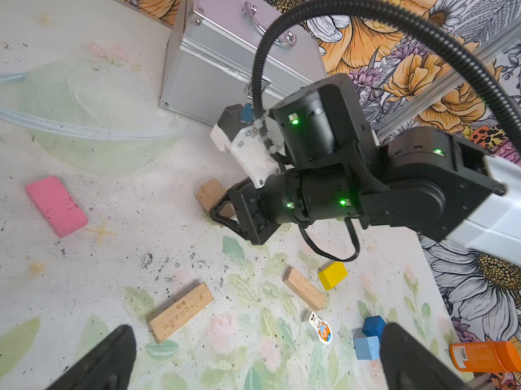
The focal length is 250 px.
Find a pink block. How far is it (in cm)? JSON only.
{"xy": [64, 216], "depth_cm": 27.2}
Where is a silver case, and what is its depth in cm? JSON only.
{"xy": [214, 39], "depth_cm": 33.7}
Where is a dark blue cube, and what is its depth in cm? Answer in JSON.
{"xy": [375, 323], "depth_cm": 44.9}
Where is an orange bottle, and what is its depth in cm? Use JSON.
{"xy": [475, 356], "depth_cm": 53.6}
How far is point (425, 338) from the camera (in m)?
0.549
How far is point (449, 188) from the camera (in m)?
0.180
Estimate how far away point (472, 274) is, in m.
0.684
